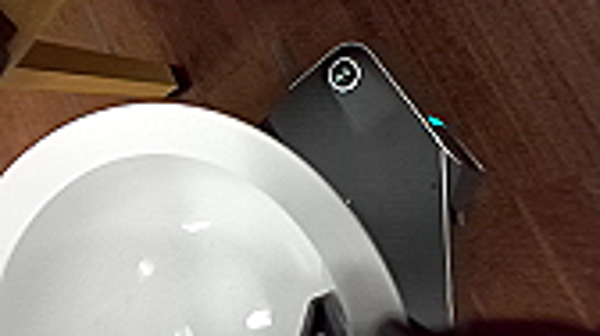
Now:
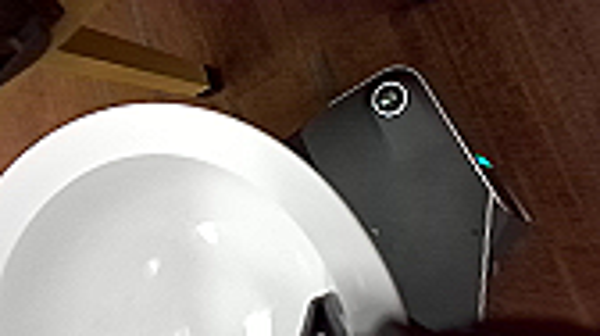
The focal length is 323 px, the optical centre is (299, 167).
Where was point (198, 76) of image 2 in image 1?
[165, 77]
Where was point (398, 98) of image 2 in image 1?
[351, 73]
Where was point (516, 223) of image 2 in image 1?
[470, 174]
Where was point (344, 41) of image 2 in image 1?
[301, 24]
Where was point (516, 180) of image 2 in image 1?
[474, 136]
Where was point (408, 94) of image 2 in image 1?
[361, 68]
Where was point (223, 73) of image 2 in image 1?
[189, 71]
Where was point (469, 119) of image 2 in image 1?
[426, 85]
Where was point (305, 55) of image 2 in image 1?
[266, 43]
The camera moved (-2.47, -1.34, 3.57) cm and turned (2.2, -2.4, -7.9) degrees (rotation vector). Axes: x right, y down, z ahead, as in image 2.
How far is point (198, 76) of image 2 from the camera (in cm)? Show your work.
Match in image 1: (165, 77)
Lens distortion: small
Without the rotation = (165, 77) rotated by (-2.2, 2.4, 7.9) degrees = (194, 75)
Disparity in x = 194 - 198 = -4 px, too small to triangulate
Estimated depth ≈ 93.5 cm
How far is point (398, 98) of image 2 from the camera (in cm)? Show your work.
Match in image 1: (351, 73)
Lens distortion: small
Without the rotation = (351, 73) rotated by (-2.2, 2.4, 7.9) degrees = (376, 94)
Disparity in x = 376 - 398 = -22 px
Pixels from centre = 376 - 299 = 77 px
Depth = (focal length * move right - pixels from centre * move ahead) / disparity = (323 * (-2.47) - 77 * 3.57) / (-22) = (-797.81 - 274.89) / (-22) = -1072.7 / (-22) = 48.8 cm
